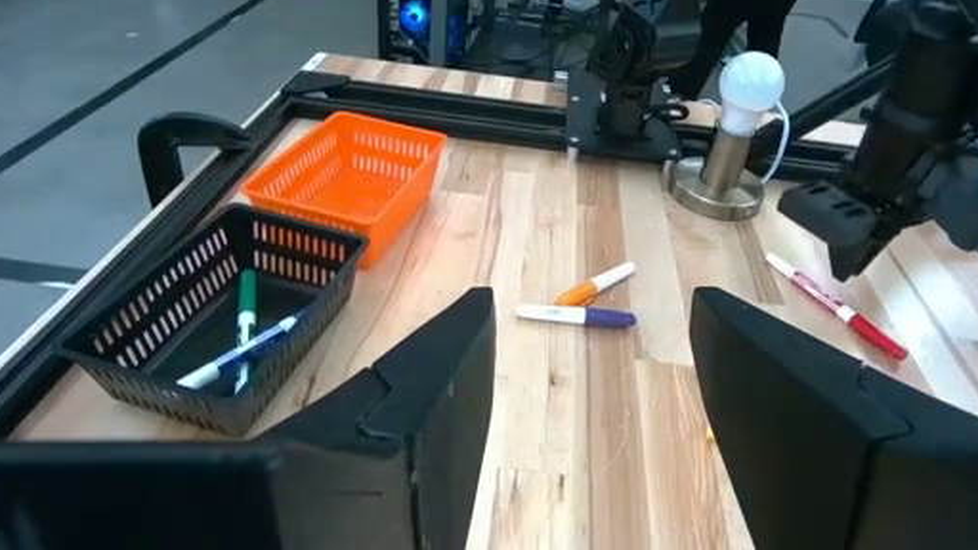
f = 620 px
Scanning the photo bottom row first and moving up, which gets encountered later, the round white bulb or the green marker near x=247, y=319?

the round white bulb

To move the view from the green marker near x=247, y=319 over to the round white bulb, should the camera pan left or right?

right

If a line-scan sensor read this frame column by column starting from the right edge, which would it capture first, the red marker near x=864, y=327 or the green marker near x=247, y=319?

the red marker

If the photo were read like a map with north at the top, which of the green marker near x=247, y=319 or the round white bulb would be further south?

the green marker

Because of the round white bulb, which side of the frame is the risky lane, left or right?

right

